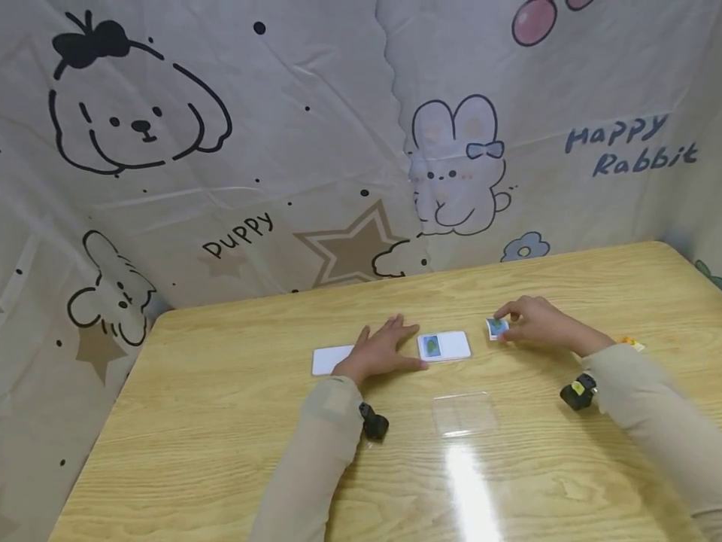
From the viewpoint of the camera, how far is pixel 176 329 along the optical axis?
72.5cm

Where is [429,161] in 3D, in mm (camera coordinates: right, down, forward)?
(103, -184, 560)

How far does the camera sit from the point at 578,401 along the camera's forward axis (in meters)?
0.445

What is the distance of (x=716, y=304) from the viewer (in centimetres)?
56.2

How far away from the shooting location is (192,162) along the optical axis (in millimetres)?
536

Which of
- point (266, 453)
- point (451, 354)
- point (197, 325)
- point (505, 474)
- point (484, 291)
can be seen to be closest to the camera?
point (505, 474)

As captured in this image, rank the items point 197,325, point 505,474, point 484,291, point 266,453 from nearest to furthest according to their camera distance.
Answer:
point 505,474 → point 266,453 → point 484,291 → point 197,325

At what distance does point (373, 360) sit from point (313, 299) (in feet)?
0.821

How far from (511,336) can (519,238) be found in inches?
8.80

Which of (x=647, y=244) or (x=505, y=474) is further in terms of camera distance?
(x=647, y=244)

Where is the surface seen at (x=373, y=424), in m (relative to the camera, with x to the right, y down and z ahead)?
(0.015, 0.218, 0.472)

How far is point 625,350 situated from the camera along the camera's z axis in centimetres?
40.4

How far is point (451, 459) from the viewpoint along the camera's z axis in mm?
460

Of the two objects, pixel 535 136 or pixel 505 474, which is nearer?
pixel 505 474

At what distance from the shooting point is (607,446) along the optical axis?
44.3cm

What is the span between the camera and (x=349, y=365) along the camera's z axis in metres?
0.505

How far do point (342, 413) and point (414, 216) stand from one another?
0.361 m

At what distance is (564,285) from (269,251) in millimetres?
522

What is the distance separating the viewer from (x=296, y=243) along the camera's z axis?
0.651 meters

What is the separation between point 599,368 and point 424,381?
22.7cm

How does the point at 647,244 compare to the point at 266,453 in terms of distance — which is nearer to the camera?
the point at 266,453

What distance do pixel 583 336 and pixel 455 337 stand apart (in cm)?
18.2

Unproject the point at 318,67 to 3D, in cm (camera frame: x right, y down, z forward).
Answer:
(-5.3, -27.9, 46.0)
